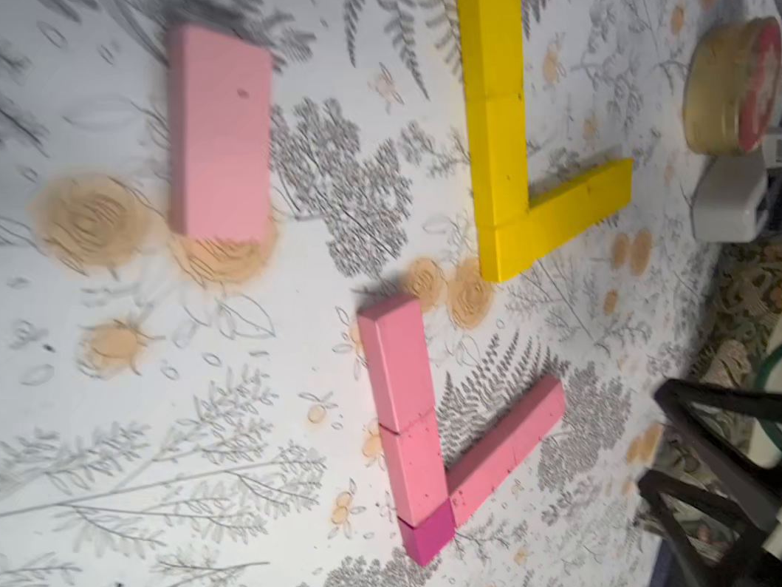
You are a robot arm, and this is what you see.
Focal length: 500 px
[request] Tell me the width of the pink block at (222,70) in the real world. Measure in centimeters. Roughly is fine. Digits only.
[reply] 3
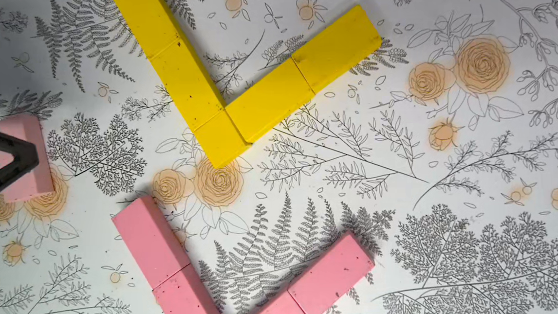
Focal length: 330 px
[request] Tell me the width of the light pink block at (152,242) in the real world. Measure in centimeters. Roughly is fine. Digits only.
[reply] 3
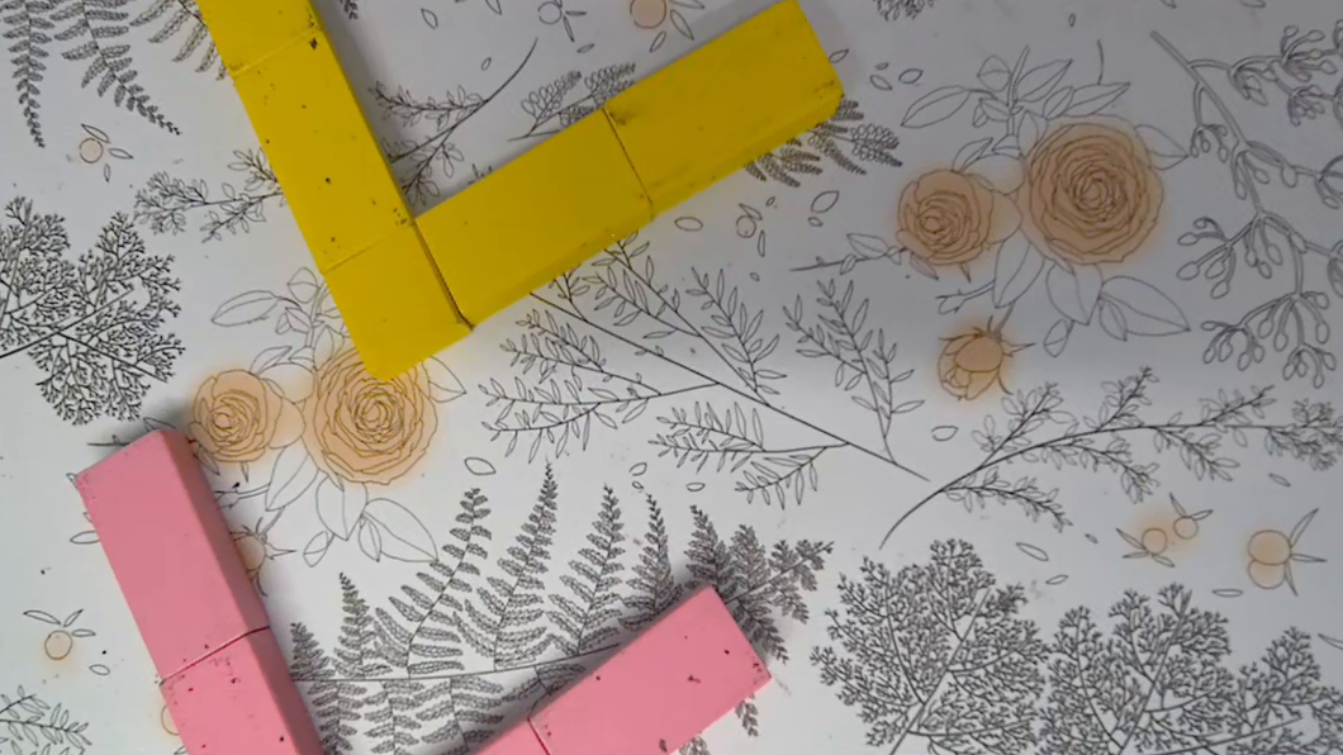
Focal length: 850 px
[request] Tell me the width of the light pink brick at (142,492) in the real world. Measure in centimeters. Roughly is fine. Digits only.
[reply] 3
